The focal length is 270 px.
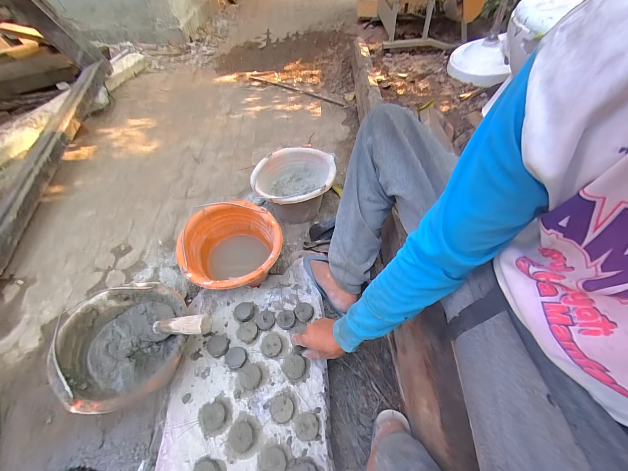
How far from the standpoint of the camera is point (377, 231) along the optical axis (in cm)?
63.9

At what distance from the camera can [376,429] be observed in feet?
1.795

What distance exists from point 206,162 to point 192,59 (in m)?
1.244

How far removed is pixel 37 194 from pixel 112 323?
2.348 ft

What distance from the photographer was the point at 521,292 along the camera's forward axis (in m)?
0.305

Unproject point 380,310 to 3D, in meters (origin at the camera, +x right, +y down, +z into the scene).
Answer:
(0.111, 0.125, 0.449)

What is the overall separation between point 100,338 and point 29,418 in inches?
8.92

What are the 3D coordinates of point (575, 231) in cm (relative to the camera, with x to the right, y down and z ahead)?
(23.9, -0.4, 24.7)

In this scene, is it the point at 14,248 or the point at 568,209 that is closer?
the point at 568,209

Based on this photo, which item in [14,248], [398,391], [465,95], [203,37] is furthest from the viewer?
[203,37]

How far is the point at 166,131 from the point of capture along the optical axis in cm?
132.4

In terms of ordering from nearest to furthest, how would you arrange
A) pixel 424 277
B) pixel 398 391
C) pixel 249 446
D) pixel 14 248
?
1. pixel 424 277
2. pixel 249 446
3. pixel 398 391
4. pixel 14 248

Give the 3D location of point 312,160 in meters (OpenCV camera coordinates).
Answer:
(-0.003, -0.256, 0.917)

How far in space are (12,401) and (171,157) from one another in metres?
0.912

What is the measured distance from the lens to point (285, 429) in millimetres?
515

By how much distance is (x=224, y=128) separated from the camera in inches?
51.18

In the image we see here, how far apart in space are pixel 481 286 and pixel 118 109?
1864 millimetres

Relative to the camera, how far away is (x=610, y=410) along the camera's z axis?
0.277m

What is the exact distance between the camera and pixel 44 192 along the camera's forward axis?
1019mm

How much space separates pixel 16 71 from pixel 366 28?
84.02 inches

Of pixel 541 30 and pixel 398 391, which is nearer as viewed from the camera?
pixel 398 391

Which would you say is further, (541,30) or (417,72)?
(417,72)

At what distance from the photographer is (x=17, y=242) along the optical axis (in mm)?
854
